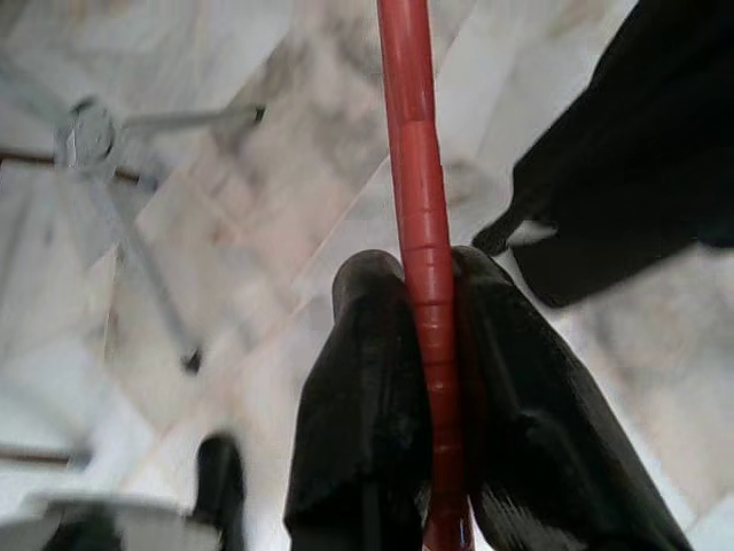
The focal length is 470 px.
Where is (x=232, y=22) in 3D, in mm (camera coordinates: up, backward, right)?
(485, -889, -262)

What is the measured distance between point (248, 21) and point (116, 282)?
0.547 meters

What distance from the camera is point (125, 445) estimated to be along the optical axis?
0.714 m

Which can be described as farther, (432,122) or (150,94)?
(150,94)

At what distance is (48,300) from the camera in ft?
2.663

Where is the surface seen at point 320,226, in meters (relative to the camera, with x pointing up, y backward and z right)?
(0.075, -0.752, -0.076)

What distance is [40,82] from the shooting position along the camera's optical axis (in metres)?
0.935

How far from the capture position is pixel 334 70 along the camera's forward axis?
2.705 ft

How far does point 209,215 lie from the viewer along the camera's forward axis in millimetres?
797

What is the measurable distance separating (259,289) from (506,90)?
0.521 m

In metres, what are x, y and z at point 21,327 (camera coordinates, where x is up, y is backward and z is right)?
(-0.094, -0.809, -0.608)

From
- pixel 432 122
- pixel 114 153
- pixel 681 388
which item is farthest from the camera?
pixel 681 388

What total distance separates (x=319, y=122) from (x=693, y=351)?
0.665m

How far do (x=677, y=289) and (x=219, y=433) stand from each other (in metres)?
0.691

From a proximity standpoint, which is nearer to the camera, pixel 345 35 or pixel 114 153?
pixel 114 153

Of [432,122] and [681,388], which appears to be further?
[681,388]

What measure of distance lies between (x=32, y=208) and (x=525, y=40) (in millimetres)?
943

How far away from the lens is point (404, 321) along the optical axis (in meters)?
0.067

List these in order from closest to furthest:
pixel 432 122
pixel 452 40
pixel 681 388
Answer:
pixel 432 122
pixel 681 388
pixel 452 40

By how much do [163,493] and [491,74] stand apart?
2.755 ft

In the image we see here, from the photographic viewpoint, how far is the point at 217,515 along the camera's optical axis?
634 mm

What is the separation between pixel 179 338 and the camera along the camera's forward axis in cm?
74.0

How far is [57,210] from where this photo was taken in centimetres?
85.3
